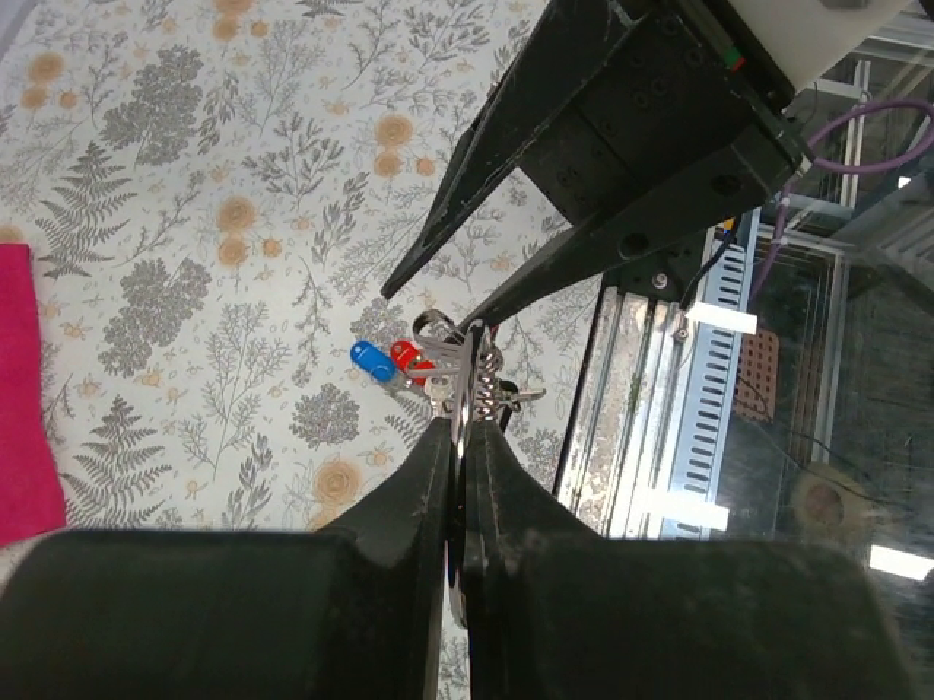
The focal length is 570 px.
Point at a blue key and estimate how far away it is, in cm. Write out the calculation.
Location: (368, 356)
Edge pixels: (353, 345), (392, 376)
Span in the image = sqrt((392 - 353)**2 + (376 - 345)**2) = 50 px
True span ~ 4.7 cm
Depth = focal length * true span / span in the image = 570 * 4.7 / 50 = 53.6 cm
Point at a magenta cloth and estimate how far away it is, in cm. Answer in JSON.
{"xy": [31, 489], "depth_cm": 48.3}
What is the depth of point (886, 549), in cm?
47.0
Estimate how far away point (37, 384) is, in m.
0.52
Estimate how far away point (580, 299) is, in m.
0.53
